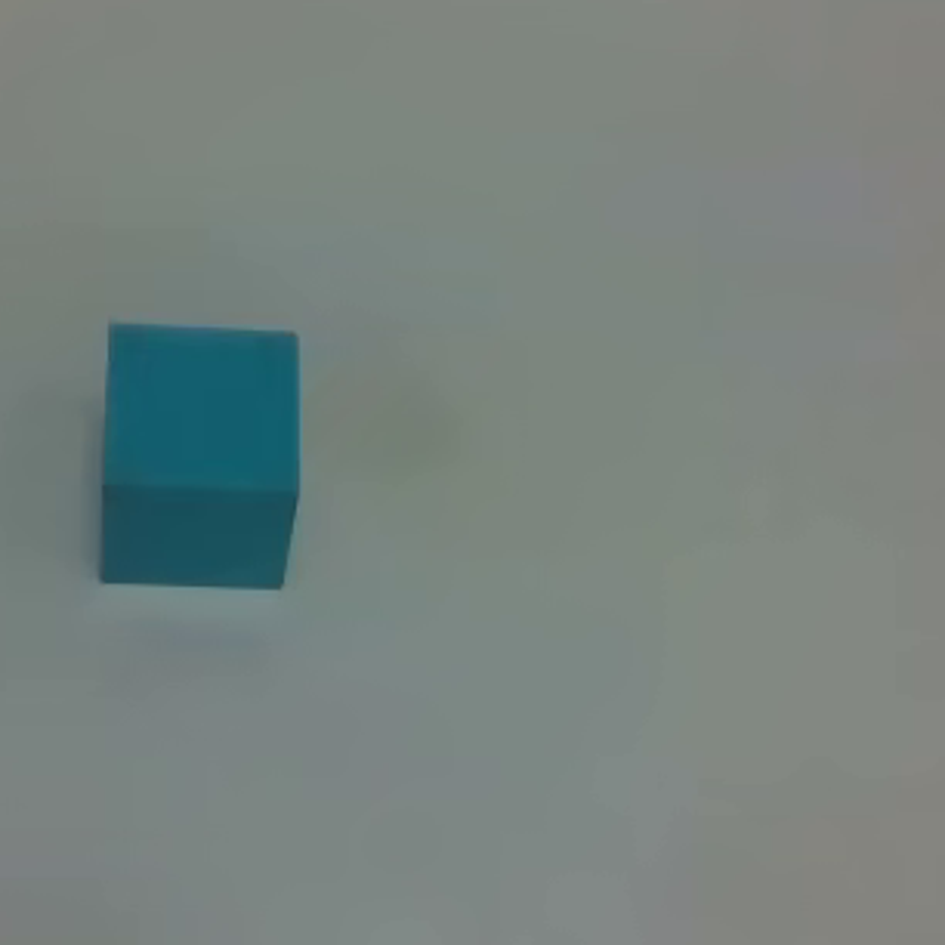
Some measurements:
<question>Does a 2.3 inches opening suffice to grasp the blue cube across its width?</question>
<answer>yes</answer>
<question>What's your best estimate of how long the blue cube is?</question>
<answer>My estimate is 2.1 inches.</answer>
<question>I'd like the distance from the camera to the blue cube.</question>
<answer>That's 14.3 inches.</answer>
